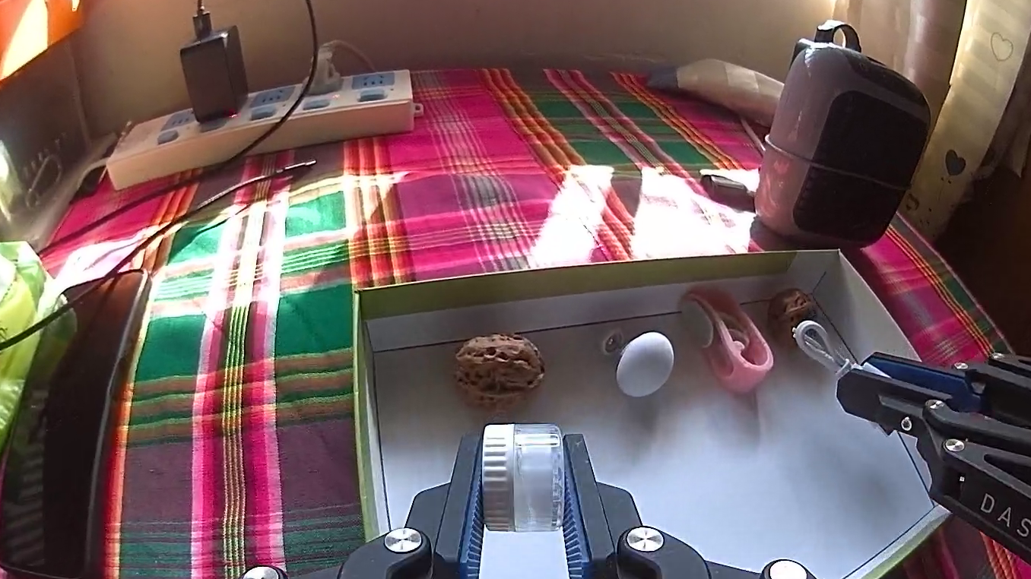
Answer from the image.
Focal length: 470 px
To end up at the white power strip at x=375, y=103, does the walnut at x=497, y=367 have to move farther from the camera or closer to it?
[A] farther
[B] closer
A
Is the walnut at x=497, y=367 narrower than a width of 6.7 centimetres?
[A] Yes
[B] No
A
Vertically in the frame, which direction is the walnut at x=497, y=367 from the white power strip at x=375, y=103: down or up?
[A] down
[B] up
A
